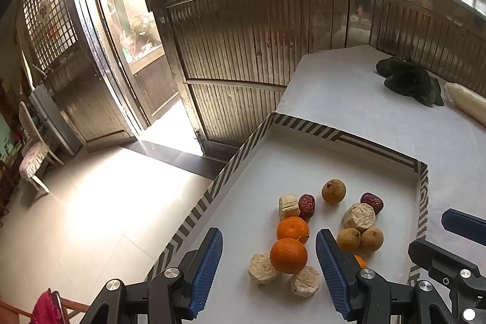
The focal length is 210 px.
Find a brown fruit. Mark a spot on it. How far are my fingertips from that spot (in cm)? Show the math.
Where the fingertips would meet: pixel (267, 238), depth ≈ 13.1 cm
Brown fruit: pixel (334, 191), depth ≈ 21.0 cm
Forward = object depth − fingertip depth = 21.0 − 13.1 = 7.9 cm
Right of the fingertips ≈ 6.9 cm
Down from the fingertips ≈ -2.7 cm
Total distance = √(forward² + right² + down²) = √(7.9² + 6.9² + (-2.7)²) = 10.8 cm
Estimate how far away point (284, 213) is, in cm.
20.2
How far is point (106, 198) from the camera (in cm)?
124.2
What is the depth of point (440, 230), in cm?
19.0
